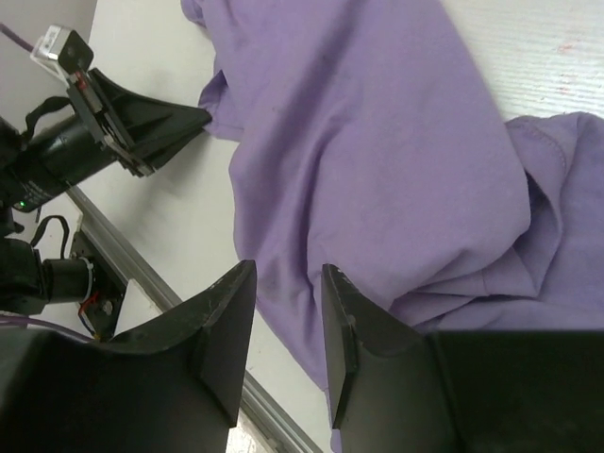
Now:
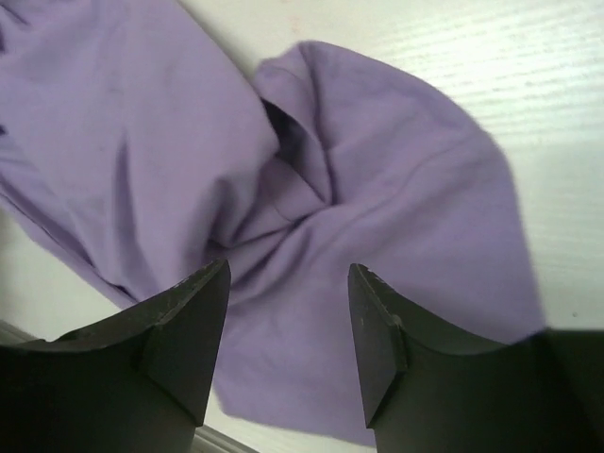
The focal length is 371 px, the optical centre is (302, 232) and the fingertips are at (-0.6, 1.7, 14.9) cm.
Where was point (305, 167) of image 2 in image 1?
[531, 250]
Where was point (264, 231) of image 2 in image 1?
[455, 293]
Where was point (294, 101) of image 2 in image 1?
[550, 179]
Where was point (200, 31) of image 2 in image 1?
[468, 60]
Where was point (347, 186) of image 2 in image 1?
[562, 281]
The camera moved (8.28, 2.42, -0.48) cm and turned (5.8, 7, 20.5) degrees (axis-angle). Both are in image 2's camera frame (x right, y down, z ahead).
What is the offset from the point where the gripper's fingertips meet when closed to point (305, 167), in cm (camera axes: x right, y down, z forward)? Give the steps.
In image 1: (531, 250)
Lens distortion: small
Corrected for the turn = (531, 250) rotated by (-5.8, -7, -20.5) degrees = (472, 216)
Shift in x = 472 - 305 = 167 px
Pixels from centre = 472 - 302 = 170 px
Depth = (focal length · move right - pixels from centre · move ahead) / shift = (371 · 8.28 - 170 · (-0.48)) / 167 = (3071.88 - (-81.6)) / 167 = 3153.48 / 167 = 18.9 cm
Right of the camera = (x - centre x) · depth / focal length = (305 - 302) · 18.9 / 371 = 0.2 cm
Down from the camera = (y - centre y) · depth / focal length = (167 - 232) · 18.9 / 371 = -3.3 cm
Offset = (right, down, depth) - fingertips = (0.2, -3.3, 18.9) - (-0.6, 1.7, 14.9) = (0.8, -5.0, 4.0) cm
If I closed now, would that point be between the fingertips? no
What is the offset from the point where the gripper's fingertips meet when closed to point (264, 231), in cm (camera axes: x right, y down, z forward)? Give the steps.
In image 1: (455, 293)
Lens distortion: small
Corrected for the turn = (455, 293) rotated by (-5.8, -7, -20.5) degrees = (424, 280)
Shift in x = 424 - 264 = 160 px
Pixels from centre = 424 - 302 = 122 px
Depth = (focal length · move right - pixels from centre · move ahead) / shift = (371 · 8.28 - 122 · (-0.48)) / 160 = (3071.88 - (-58.56)) / 160 = 3130.44 / 160 = 19.6 cm
Right of the camera = (x - centre x) · depth / focal length = (264 - 302) · 19.6 / 371 = -2.0 cm
Down from the camera = (y - centre y) · depth / focal length = (231 - 232) · 19.6 / 371 = -0.1 cm
Offset = (right, down, depth) - fingertips = (-2.0, -0.1, 19.6) - (-0.6, 1.7, 14.9) = (-1.4, -1.8, 4.7) cm
If I closed now, would that point be between the fingertips? no
